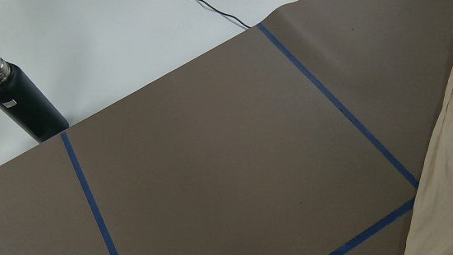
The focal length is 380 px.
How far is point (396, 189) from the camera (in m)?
0.519
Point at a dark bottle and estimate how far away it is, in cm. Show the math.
Pixel: (4, 83)
Edges: (1, 110), (30, 80)
Apparent size = sqrt((30 - 1)^2 + (110 - 80)^2) = 42 px
True size ≈ 6.8 cm
Distance from the camera = focal length * true size / apparent size = 380 * 6.8 / 42 = 61.5 cm
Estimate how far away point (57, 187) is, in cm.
60.6
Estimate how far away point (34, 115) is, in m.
0.680
